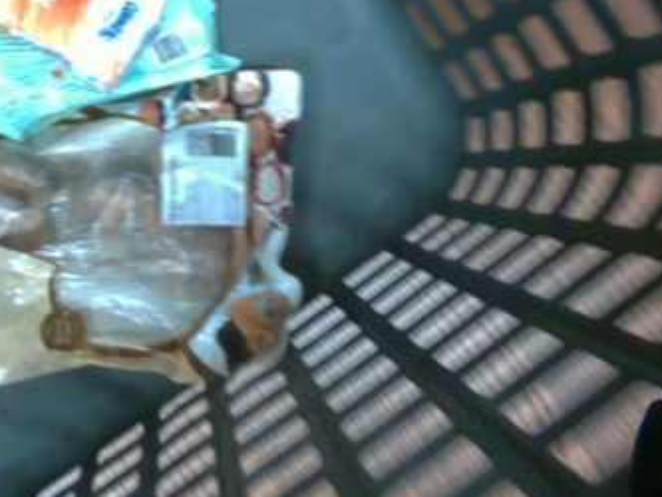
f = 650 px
Is the measured width of the white label at (203, 148) below 8 cm?
1: Yes
2: No
Answer: 1
Must the pale green packet at (36, 92) go left or right to be in the horizontal centre of the picture?
1: left
2: right
Answer: 2
With the white label at (203, 148) as the goal, is the required motion of the basket at (571, 24) to the left or to the right in the image?
1: right
2: left
Answer: 2
Quick one: in the image, is the white label at (203, 148) down or up from the basket at (571, 24)?
1: down
2: up
Answer: 1
